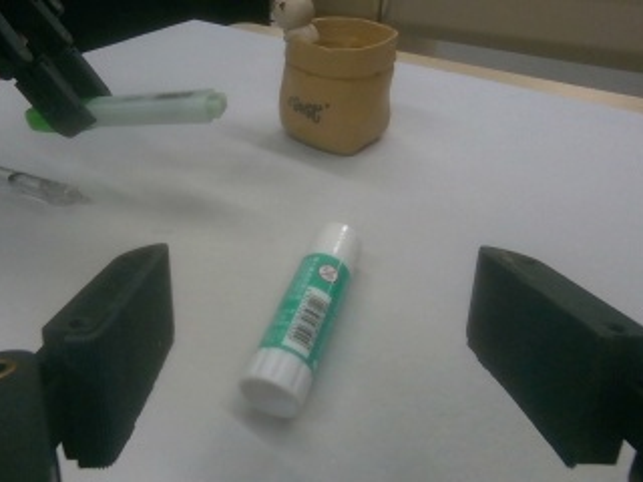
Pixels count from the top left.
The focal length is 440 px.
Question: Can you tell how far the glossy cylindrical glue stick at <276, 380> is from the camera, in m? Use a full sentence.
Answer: The glossy cylindrical glue stick at <276, 380> has a depth from the camera of 0.158 metres.

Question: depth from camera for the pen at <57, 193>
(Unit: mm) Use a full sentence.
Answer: The camera sees the pen at <57, 193> at a depth of 295 millimetres.

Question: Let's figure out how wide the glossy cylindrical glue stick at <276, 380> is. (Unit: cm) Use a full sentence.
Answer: To fit around the glossy cylindrical glue stick at <276, 380>, the fingers should spread 2.3 centimetres.

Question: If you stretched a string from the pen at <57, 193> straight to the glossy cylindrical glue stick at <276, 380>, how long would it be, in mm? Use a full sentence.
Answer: Going straight from the pen at <57, 193> to the glossy cylindrical glue stick at <276, 380> covers 220 millimetres.

